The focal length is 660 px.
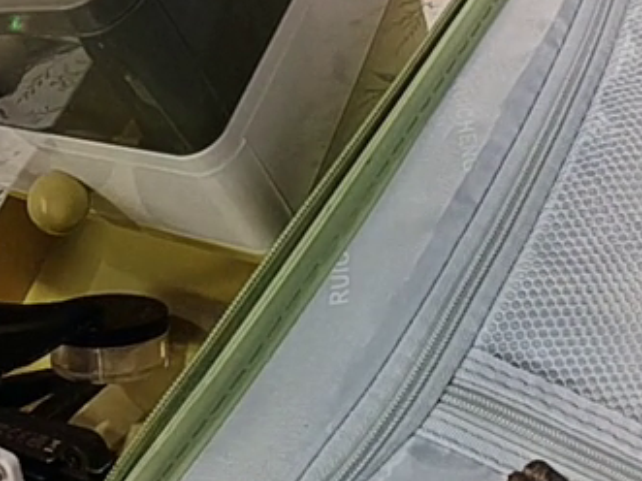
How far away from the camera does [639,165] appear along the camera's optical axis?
9.37 inches

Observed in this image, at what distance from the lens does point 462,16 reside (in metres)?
0.254

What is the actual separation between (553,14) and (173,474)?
23.4cm

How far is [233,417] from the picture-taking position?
0.707 ft

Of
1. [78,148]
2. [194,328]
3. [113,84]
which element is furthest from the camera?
[194,328]

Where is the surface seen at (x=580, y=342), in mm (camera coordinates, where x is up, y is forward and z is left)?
(-37, 224, -93)

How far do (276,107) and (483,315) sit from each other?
106 mm

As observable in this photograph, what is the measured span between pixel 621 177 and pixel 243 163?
144 mm

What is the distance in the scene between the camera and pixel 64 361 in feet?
0.921

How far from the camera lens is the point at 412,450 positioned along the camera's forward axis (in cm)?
21.5

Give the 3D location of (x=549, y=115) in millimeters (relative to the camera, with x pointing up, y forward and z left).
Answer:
(48, 249, -91)

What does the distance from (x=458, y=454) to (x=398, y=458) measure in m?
0.020

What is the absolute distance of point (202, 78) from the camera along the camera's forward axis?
201mm

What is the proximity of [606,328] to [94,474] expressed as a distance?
18.3 cm

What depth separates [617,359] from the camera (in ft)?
0.727

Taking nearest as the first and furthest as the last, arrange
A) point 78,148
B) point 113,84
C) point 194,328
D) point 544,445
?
point 113,84, point 544,445, point 78,148, point 194,328

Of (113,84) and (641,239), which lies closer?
(113,84)

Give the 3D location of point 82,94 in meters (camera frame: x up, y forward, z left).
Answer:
(0.047, 0.199, 0.076)

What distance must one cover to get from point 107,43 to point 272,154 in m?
0.087

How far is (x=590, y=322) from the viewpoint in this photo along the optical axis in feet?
0.740

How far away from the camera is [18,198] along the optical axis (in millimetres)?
372

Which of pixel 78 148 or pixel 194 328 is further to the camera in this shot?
pixel 194 328

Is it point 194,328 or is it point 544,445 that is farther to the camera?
point 194,328
